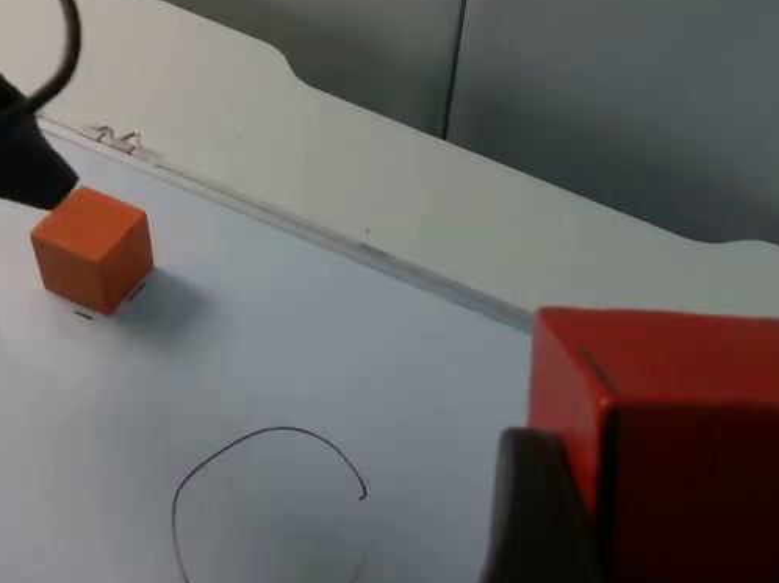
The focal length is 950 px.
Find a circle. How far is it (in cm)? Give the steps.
Position in the image: (271, 504)
Opposite edges: (172, 507), (365, 507)
Size in pixels = 365 - 172 = 193 px
Actual size ~ 10.4 cm
Depth = focal length * actual size / size in pixels = 950 * 10.4 / 193 = 51.2 cm
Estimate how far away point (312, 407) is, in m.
0.568
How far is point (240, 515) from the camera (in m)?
0.518
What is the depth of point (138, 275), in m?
0.616
